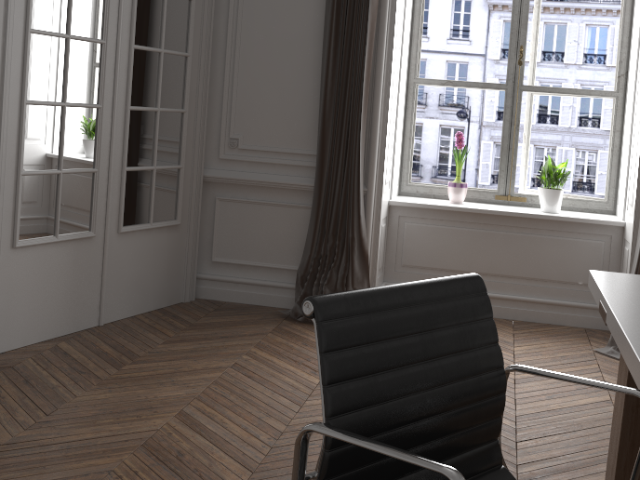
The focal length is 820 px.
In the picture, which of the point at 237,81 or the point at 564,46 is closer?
the point at 237,81

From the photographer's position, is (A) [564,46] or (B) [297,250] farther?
(A) [564,46]

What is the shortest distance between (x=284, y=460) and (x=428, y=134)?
5.74 meters

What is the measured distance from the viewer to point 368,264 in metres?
4.95

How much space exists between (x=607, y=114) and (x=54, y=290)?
5740 mm

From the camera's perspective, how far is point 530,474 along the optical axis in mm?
2998

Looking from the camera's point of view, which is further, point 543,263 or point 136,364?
point 543,263

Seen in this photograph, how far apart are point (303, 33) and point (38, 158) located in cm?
178

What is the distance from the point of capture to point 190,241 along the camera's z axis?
5127 millimetres

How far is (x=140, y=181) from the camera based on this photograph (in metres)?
4.67

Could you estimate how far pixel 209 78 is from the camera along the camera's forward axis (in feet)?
16.8

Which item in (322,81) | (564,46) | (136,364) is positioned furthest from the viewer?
(564,46)

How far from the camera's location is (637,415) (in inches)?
95.8

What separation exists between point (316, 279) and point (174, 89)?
1397mm

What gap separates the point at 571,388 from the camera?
3972mm

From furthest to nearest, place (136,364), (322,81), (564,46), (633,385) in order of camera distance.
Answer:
(564,46)
(322,81)
(136,364)
(633,385)

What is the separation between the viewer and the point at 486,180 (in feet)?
27.2

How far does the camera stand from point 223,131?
514 cm

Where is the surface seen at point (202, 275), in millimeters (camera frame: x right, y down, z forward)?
(-734, 217, 5277)

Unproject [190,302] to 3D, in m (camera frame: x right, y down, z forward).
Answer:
(-0.79, 0.38, 5.18)

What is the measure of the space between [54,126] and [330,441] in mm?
3108

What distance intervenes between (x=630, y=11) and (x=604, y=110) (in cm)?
292

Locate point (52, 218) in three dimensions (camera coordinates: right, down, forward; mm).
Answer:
(-1310, -114, 4152)
